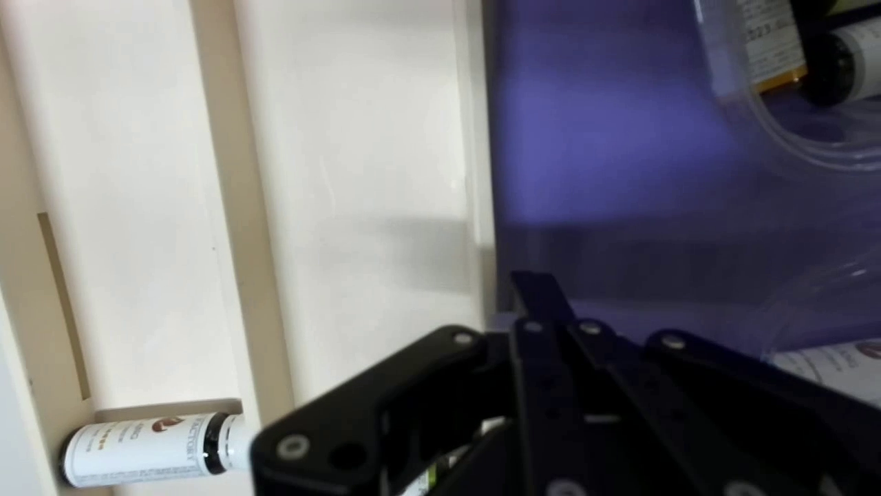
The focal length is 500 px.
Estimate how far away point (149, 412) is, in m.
0.211
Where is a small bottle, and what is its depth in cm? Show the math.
Pixel: (842, 80)
Edge pixels: (841, 27), (841, 102)
Span in the image = 102 - 27 = 75 px
Actual span ≈ 2.3 cm
Depth = focal length × actual span / span in the image = 500 × 2.3 / 75 = 15.3 cm
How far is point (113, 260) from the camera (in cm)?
19.7
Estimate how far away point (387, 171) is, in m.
0.187
